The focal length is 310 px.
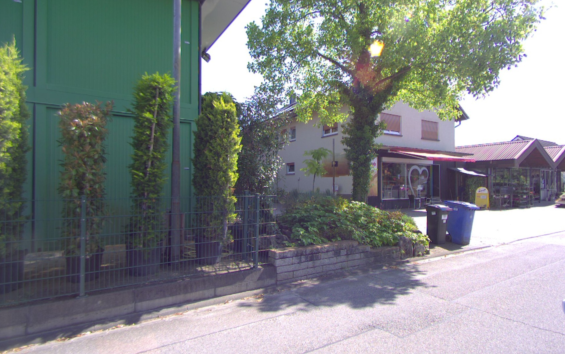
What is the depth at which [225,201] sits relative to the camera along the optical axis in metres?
4.31

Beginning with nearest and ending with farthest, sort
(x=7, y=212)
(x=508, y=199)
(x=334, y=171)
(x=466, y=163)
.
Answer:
1. (x=7, y=212)
2. (x=334, y=171)
3. (x=508, y=199)
4. (x=466, y=163)

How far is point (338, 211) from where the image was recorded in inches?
262

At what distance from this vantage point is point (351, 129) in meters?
10.8

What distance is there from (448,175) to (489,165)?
10.0 feet

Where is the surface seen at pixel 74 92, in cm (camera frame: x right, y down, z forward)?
(-398, -155, 583)

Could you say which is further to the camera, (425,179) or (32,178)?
(425,179)

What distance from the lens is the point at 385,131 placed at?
1880cm

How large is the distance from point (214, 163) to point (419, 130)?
19.6m

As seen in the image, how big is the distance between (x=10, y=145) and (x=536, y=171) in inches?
1313

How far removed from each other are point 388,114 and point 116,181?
16.8m

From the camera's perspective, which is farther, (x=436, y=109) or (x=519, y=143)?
(x=519, y=143)

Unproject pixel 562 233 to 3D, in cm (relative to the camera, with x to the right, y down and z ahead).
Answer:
(870, 169, 951)

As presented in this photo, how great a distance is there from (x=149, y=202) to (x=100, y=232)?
2970 mm

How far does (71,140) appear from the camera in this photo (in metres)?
3.45

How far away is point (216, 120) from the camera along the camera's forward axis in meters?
4.23

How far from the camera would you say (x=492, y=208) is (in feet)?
59.4

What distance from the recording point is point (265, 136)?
5.77 meters

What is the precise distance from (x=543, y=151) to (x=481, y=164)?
5.68m

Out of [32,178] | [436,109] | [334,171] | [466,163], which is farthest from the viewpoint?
[466,163]

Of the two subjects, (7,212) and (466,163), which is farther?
(466,163)

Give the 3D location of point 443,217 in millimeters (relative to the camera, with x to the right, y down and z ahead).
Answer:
(4238, 1014, 8046)

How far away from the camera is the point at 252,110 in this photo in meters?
6.41
